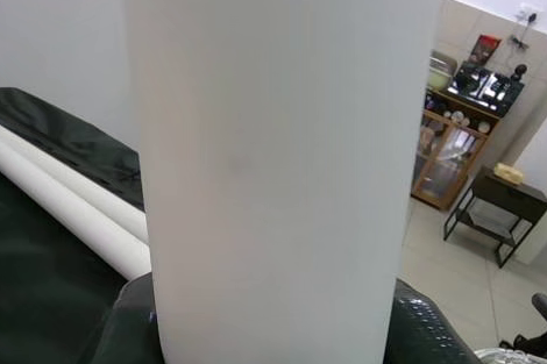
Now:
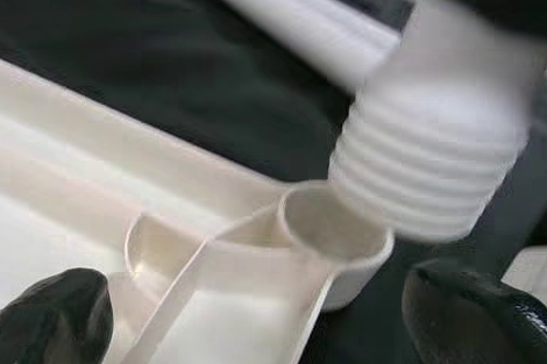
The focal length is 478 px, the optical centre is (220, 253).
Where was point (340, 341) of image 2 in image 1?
out of view
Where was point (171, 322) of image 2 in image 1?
out of view
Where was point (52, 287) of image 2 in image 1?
on the gripper
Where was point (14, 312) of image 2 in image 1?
on the gripper
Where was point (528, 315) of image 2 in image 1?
on the gripper
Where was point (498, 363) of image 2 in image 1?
on the gripper
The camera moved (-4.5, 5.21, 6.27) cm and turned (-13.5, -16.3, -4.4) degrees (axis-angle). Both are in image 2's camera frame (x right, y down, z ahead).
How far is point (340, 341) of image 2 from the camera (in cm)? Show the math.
Match in image 1: out of view, so can't triangulate
Estimated depth ≈ 23.1 cm
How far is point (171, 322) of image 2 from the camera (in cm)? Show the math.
Match in image 1: out of view, so can't triangulate
Estimated depth ≈ 20.3 cm
